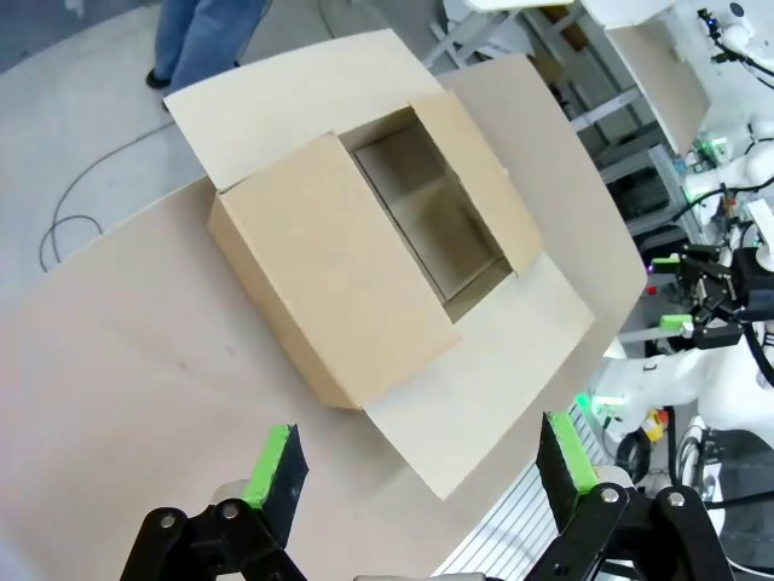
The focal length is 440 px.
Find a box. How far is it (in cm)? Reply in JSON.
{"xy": [375, 235], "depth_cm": 40.6}
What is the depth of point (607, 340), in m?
0.794
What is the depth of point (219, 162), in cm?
39.7
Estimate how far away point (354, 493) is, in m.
0.500
